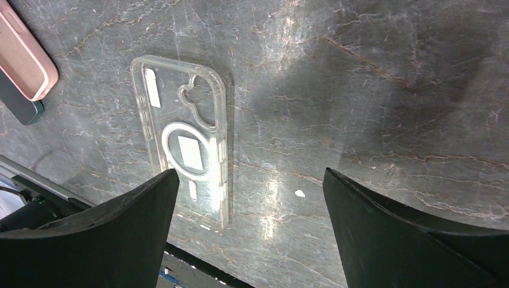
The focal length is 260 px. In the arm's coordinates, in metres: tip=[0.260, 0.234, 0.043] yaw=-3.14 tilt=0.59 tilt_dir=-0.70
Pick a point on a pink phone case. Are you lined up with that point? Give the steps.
Pink phone case: at (27, 66)
Where the gripper would land: (273, 148)
Gap right in the picture ≈ -0.268 m
Gap up in the picture ≈ 0.031 m
Picture right, in the arm's axes = (cos(yaw), sin(yaw)) = (cos(-3.14), sin(-3.14)) = (-1.000, -0.002)
Picture up, in the arm's axes = (-sin(yaw), cos(yaw)) = (0.002, -1.000)
Move = gap right × picture right + gap up × picture up = -0.268 × (-1.000, -0.002) + 0.031 × (0.002, -1.000) = (0.268, -0.030) m
Target = tip + move = (0.260, 0.234) + (0.268, -0.030) = (0.528, 0.204) m
Length of the move = √(0.268² + (-0.030)²) = 0.270 m
Lined up (within 0.02 m)? 0.270 ≥ 0.02, so no
